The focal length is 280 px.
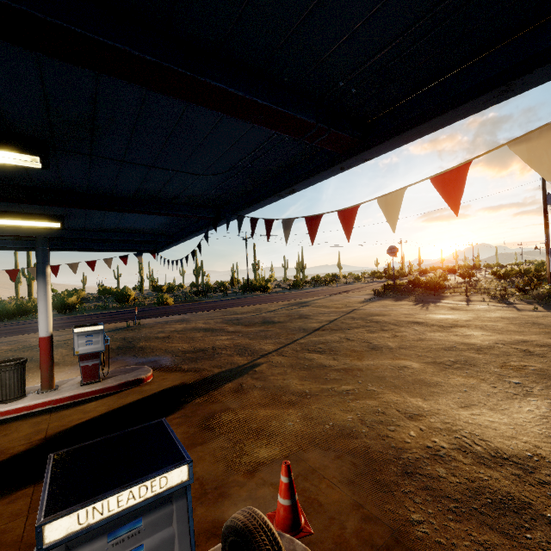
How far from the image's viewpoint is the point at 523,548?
2709 mm

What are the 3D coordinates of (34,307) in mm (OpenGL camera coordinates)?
(-20717, -2780, -23719)

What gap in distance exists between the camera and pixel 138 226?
24.0 feet

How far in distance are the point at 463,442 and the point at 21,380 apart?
30.3 ft

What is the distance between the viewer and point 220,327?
47.8 feet

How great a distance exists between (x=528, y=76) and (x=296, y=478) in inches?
187

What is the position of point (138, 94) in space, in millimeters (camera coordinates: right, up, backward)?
(-1117, 1474, -2240)

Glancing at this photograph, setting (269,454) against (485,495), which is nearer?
(485,495)

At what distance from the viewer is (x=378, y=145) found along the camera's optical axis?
8.87 feet

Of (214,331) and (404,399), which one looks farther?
(214,331)

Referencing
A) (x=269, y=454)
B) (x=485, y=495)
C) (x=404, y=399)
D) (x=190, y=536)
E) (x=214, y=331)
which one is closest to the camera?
(x=190, y=536)

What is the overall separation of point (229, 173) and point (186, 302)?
2834 centimetres

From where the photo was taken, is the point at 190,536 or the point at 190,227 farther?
the point at 190,227

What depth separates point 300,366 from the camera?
8453mm

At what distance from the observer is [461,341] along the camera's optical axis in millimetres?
9859

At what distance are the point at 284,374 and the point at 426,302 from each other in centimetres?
1600

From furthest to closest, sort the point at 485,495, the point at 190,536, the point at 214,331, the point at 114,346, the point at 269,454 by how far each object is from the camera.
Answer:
the point at 214,331 > the point at 114,346 > the point at 269,454 > the point at 485,495 > the point at 190,536

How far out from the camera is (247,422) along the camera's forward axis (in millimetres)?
5414

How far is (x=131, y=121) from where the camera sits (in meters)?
2.61

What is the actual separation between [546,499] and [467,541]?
128 cm

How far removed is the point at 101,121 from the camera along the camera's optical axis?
259 centimetres

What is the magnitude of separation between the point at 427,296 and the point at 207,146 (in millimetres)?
24869

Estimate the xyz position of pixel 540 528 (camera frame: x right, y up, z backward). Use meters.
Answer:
(2.79, -2.66, -2.90)
